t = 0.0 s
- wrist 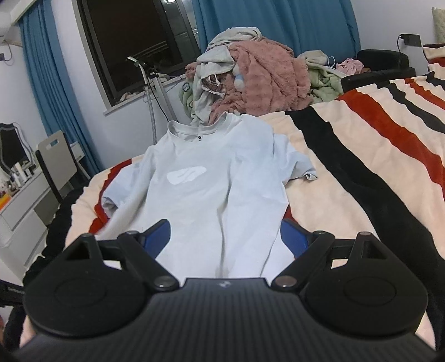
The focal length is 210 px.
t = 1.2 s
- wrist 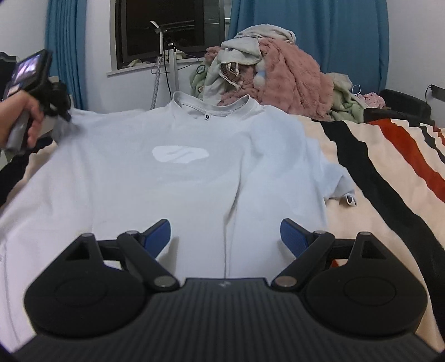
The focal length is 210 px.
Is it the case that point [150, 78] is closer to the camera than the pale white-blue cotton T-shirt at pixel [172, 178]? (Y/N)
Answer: N.
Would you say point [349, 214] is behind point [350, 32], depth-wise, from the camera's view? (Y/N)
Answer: N.
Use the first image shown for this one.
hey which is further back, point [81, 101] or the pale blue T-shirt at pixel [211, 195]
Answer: I'd go with point [81, 101].
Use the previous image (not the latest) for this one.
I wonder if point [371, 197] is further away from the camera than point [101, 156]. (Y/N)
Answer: N.
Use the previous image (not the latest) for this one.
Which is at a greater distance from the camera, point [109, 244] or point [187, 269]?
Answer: The more distant is point [187, 269].
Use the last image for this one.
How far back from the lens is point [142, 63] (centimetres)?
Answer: It's 143.3 cm away.
